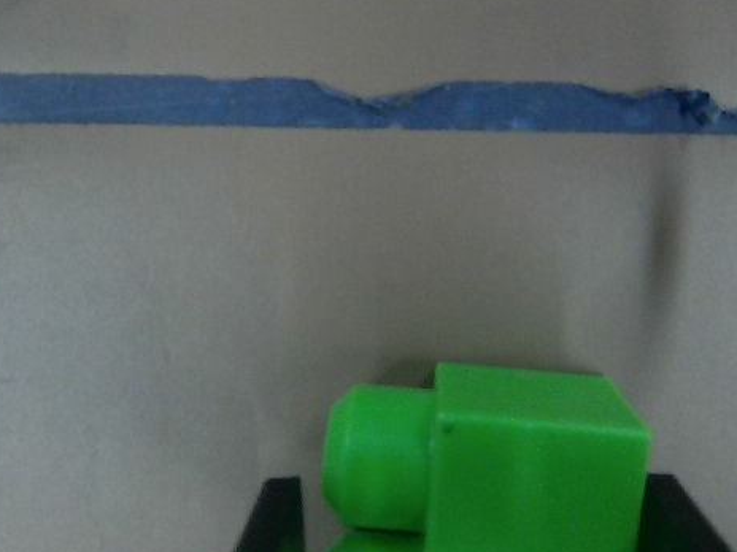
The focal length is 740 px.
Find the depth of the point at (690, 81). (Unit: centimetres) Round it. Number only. 15
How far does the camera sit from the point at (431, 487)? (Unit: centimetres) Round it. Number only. 13
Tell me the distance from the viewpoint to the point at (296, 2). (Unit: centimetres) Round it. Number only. 15
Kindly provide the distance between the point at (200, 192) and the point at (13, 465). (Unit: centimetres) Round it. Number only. 8
